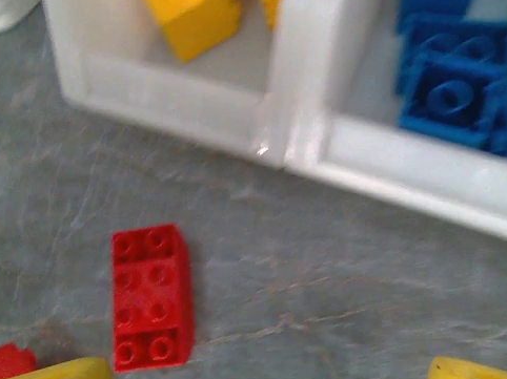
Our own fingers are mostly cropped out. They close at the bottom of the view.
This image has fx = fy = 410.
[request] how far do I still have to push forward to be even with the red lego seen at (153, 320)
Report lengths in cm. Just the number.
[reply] 7.5
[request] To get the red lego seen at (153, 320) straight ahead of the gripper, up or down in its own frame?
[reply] down
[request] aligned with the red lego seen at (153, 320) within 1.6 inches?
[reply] No
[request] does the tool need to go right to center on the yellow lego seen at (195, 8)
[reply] No
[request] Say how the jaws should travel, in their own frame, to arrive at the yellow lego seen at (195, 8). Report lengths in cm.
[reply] 3.7 left / 8.0 up / 16.4 forward
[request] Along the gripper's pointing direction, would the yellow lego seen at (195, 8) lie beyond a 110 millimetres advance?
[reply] Yes
